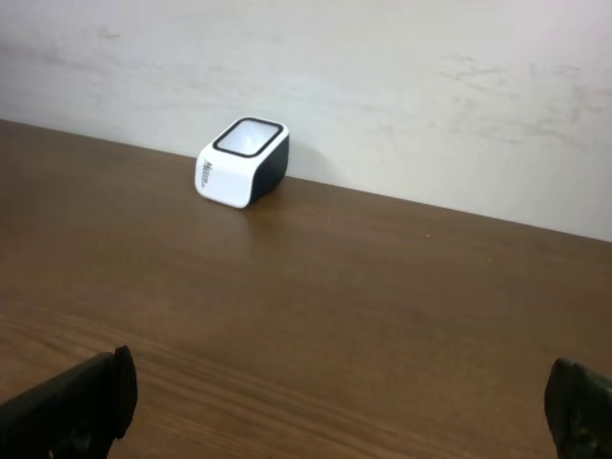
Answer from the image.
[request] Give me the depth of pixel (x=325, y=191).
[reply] 628 millimeters
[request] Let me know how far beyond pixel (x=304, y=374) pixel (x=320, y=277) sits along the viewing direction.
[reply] 113 millimeters
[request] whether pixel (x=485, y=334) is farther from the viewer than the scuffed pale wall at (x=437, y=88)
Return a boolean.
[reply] false
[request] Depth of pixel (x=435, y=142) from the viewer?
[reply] 579 millimeters
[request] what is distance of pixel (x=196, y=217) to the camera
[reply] 529 millimeters
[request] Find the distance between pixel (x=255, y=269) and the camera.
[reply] 438 millimeters
